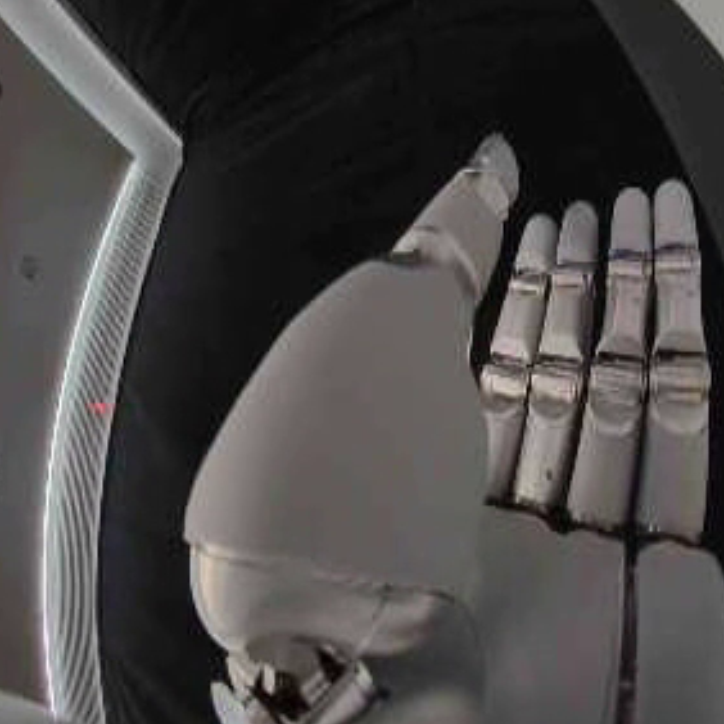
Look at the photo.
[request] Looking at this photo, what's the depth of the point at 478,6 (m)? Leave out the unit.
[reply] 0.771
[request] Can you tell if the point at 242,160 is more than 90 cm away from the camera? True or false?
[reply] True
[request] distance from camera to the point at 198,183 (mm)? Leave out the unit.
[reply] 1363
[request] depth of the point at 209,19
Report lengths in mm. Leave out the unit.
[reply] 1088
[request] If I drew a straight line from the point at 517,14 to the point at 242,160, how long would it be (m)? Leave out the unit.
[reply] 1.018
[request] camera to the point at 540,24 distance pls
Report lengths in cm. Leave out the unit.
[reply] 65.6
